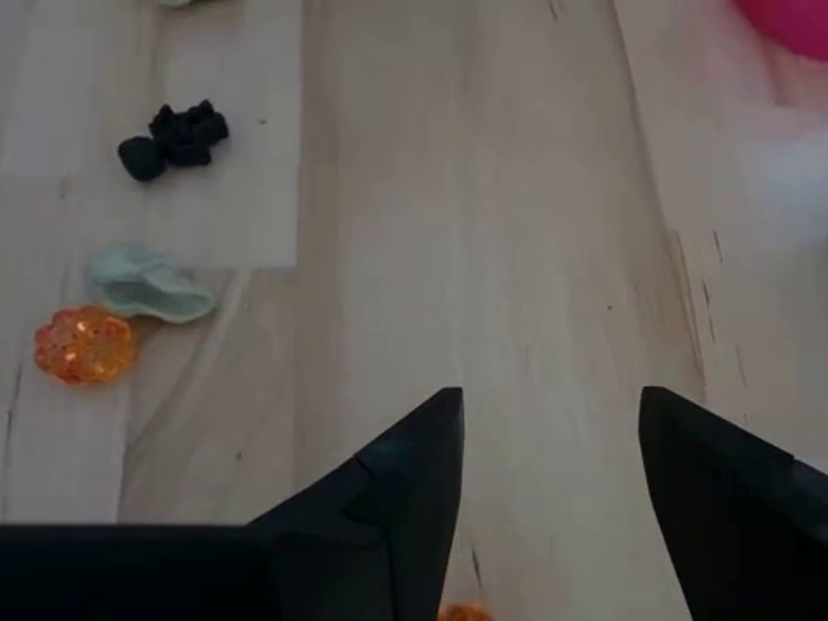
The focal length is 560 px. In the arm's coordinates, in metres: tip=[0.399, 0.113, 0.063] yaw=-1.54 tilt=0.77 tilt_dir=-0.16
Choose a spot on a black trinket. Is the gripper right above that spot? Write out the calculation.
Black trinket: pixel (171, 142)
Where the gripper would land: (484, 460)
Error right in the picture ≈ -0.109 m
Error up in the picture ≈ 0.098 m
Picture right, in the arm's axes = (cos(yaw), sin(yaw)) = (cos(-1.54), sin(-1.54)) = (0.031, -1.000)
Picture up, in the arm's axes = (-sin(yaw), cos(yaw)) = (1.000, 0.031)
Move = error right × picture right + error up × picture up = -0.109 × (0.031, -1.000) + 0.098 × (1.000, 0.031) = (0.095, 0.112) m
New position = tip + move = (0.399, 0.113) + (0.095, 0.112) = (0.494, 0.225) m
Length of the move = √(0.095² + 0.112²) = 0.147 m
Lined up (within 0.02 m)? 0.147 ≥ 0.02, so no
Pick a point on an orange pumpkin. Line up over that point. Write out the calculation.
Orange pumpkin: pixel (87, 342)
Where the gripper would land: (484, 460)
Error right in the picture ≈ -0.116 m
Error up in the picture ≈ 0.028 m
Picture right, in the arm's axes = (cos(yaw), sin(yaw)) = (cos(-1.54), sin(-1.54)) = (0.031, -1.000)
Picture up, in the arm's axes = (-sin(yaw), cos(yaw)) = (1.000, 0.031)
Move = error right × picture right + error up × picture up = -0.116 × (0.031, -1.000) + 0.028 × (1.000, 0.031) = (0.024, 0.117) m
New position = tip + move = (0.399, 0.113) + (0.024, 0.117) = (0.423, 0.230) m
Length of the move = √(0.024² + 0.117²) = 0.119 m
Lined up before moving (within 0.02 m)? 0.119 ≥ 0.02, so no
